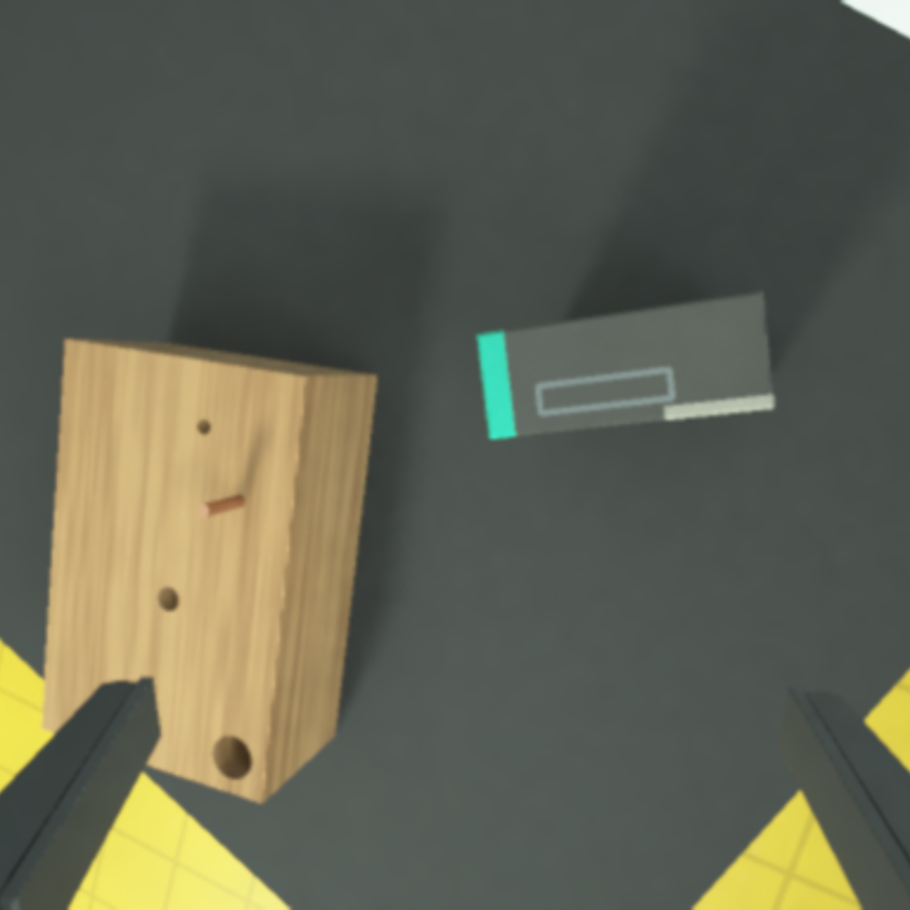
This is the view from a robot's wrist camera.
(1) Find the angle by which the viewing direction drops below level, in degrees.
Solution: 71 deg.
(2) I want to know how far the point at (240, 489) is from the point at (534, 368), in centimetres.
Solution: 13cm.
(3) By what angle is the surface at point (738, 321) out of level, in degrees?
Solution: 0 deg.
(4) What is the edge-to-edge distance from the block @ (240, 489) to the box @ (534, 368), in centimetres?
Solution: 8cm.
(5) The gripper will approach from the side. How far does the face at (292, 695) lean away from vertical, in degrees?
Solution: 0 deg.
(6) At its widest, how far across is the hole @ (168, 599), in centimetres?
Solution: 1cm.
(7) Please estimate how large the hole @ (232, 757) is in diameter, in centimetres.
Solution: 2cm.
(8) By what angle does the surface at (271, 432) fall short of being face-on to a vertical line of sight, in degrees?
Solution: 0 deg.
